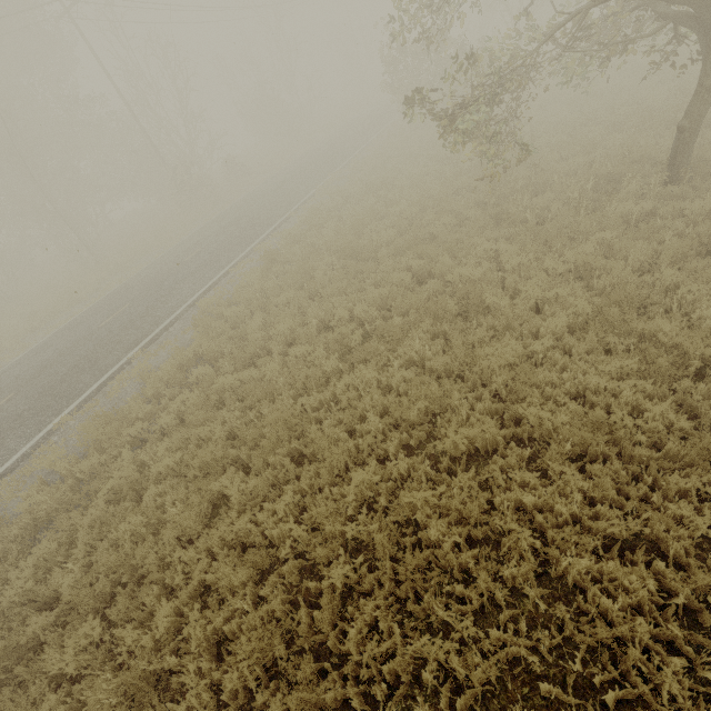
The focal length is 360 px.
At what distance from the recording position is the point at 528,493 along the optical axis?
4.74m

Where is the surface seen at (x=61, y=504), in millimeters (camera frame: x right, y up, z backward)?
(-6044, -3074, -7312)

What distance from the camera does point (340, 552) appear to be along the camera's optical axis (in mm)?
4723

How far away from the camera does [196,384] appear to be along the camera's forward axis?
28.2 feet

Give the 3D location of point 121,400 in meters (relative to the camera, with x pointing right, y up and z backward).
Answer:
(-6.50, -1.25, -9.88)

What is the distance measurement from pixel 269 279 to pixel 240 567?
9.24m

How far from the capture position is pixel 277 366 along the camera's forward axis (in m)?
8.20

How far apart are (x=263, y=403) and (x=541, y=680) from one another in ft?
19.8

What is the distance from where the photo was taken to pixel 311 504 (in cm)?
545

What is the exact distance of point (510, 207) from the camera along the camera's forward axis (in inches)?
408

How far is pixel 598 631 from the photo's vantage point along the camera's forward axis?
3477 millimetres

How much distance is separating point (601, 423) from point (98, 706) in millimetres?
7253

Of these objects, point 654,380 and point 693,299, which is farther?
point 693,299

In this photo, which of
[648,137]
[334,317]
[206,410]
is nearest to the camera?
[206,410]

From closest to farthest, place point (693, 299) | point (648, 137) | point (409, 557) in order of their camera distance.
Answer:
point (409, 557), point (693, 299), point (648, 137)

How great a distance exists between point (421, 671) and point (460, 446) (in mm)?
2659

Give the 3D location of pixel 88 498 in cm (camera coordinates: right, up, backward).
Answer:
(-535, -286, -712)

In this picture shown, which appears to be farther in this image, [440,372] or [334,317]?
[334,317]

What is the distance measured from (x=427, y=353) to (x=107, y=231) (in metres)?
34.2

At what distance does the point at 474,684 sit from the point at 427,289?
747 cm

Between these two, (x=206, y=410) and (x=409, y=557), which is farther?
(x=206, y=410)

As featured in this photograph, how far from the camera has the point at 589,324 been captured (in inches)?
245

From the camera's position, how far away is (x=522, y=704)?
354 centimetres
